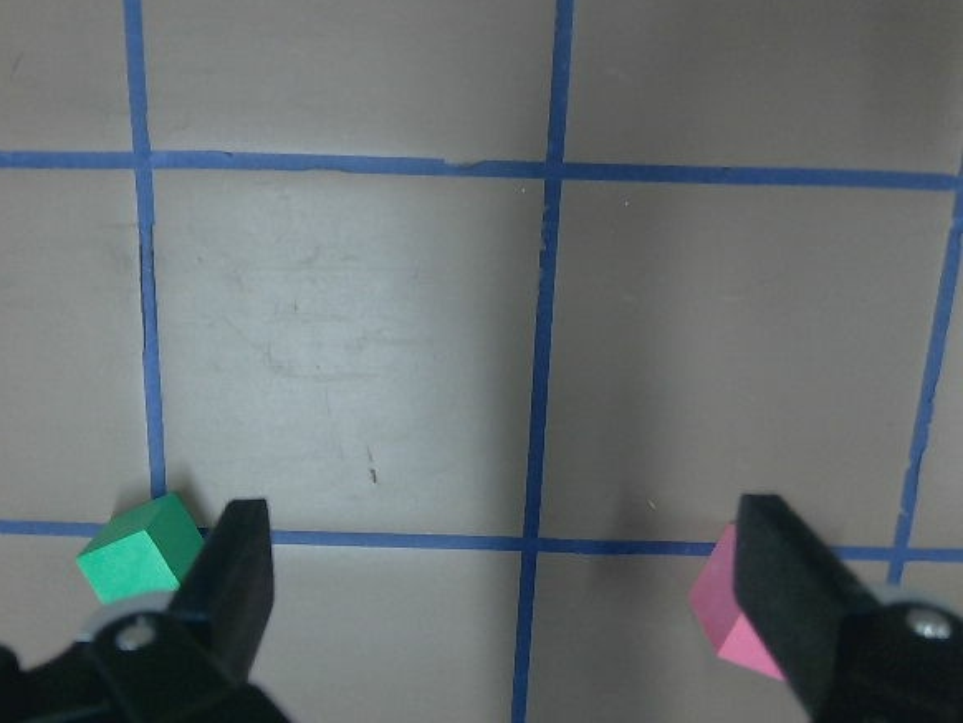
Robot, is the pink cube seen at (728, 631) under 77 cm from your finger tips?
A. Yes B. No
A.
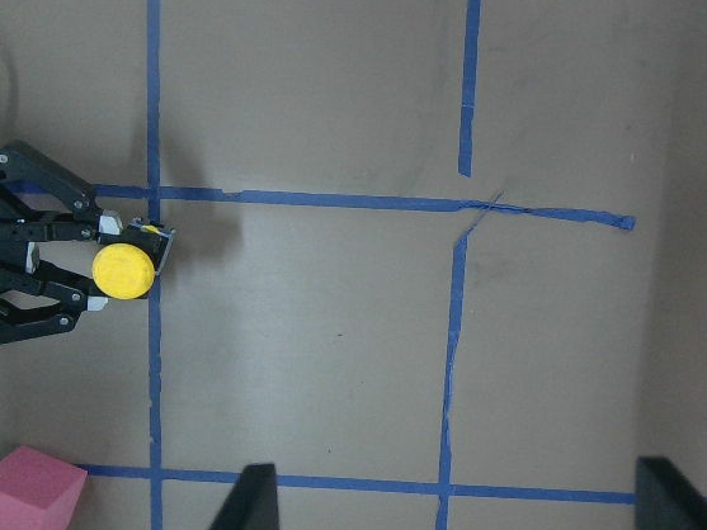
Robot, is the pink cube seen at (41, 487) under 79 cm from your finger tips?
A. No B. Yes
B.
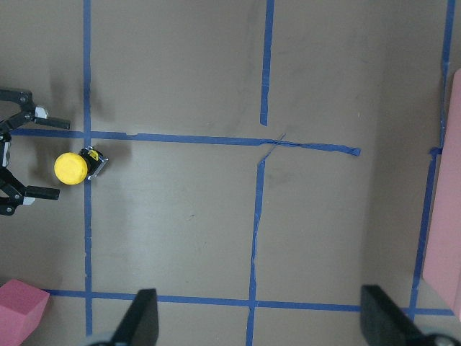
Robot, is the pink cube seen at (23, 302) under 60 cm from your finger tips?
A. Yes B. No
A.
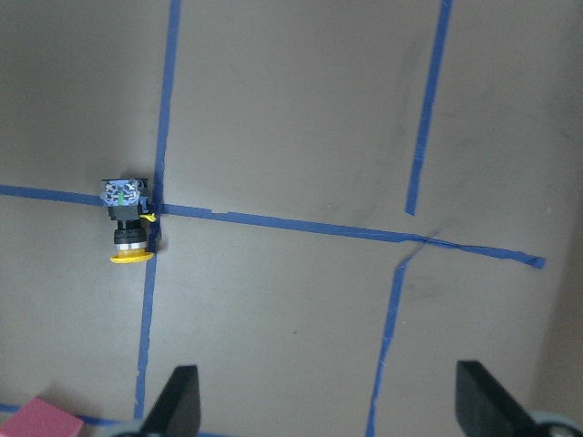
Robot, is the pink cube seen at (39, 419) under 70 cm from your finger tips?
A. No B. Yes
B.
